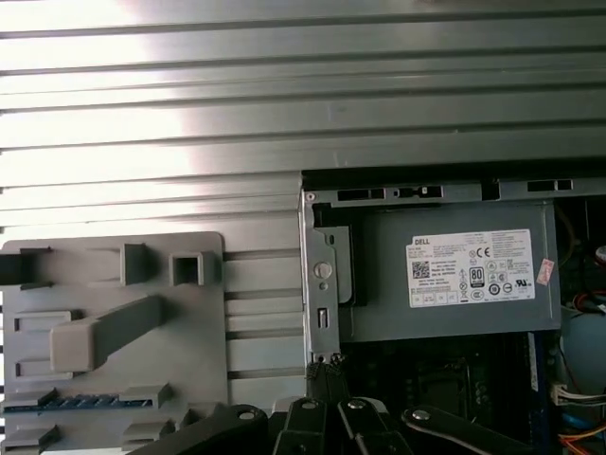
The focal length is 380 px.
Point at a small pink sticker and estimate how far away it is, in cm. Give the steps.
Location: (545, 274)
Opposite edges: (541, 284), (549, 260)
Size in pixels = sqrt((549 - 541)^2 + (284 - 260)^2) = 25 px
True size: about 1.6 cm
Depth = focal length * true size / size in pixels = 380 * 1.6 / 25 = 24.3 cm
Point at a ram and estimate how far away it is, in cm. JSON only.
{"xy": [76, 403], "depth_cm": 34.9}
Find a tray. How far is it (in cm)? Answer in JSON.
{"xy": [203, 332], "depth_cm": 36.9}
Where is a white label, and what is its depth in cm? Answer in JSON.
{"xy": [470, 267], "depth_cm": 22.5}
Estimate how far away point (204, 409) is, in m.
0.36
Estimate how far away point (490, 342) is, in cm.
36.6
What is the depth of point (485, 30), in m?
0.39
